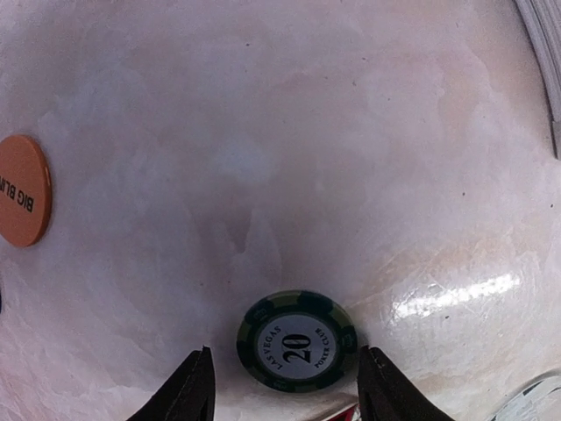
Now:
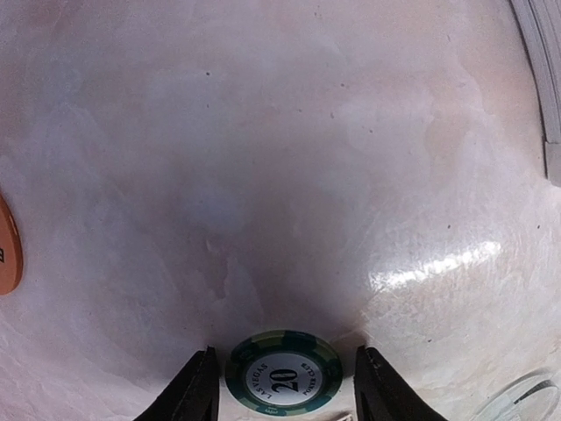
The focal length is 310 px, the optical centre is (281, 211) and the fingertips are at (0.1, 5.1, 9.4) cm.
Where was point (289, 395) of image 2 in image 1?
[300, 367]
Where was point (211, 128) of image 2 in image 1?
[247, 90]
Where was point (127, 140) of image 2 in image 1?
[170, 98]
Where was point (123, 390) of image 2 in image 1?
[128, 356]
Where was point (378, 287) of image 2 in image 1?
[396, 249]
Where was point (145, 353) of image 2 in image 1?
[157, 311]
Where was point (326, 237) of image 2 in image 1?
[347, 194]
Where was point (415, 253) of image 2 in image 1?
[432, 218]
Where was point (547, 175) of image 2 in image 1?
[556, 155]
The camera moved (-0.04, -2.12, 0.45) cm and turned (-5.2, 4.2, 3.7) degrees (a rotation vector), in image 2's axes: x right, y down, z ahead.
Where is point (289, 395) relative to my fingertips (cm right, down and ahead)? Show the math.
Match in image 1: (300, 367)
Lens distortion: too large to triangulate
Depth by eye ≈ 9.7 cm
Right of the camera ≈ 0.3 cm
Down from the camera ≈ 6.5 cm
Offset = (right, down, depth) − fingertips = (0.3, 6.5, 9.7) − (0.1, 5.1, 9.4) = (0.2, 1.4, 0.3) cm
Between the fingers? maybe
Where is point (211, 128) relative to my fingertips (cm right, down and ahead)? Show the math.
Match in image 1: (247, 90)
Lens distortion: small
With the camera's turn undone = (247, 90) rotated by (5.2, -4.2, -3.7) degrees = (213, 58)
Shift in y = 58 − 128 = -70 px
Pixels from centre = 58 − 211 = -153 px
Depth = (focal length × move down − pixels from centre × move ahead) / shift = (310 × (-2.12) − (-153) × 0.45) / (-70) = (-657.2 − (-68.85)) / (-70) = -588.35 / (-70) = 8.4 cm
Right of the camera = (x − centre x) × depth / focal length = (211 − 281) × 8.4 / 310 = -1.9 cm
Down from the camera = (y − centre y) × depth / focal length = (128 − 211) × 8.4 / 310 = -2.2 cm
Offset = (right, down, depth) − fingertips = (-1.9, -2.2, 8.4) − (0.1, 5.1, 9.4) = (-2.0, -7.3, -1.0) cm
Between the fingers? no
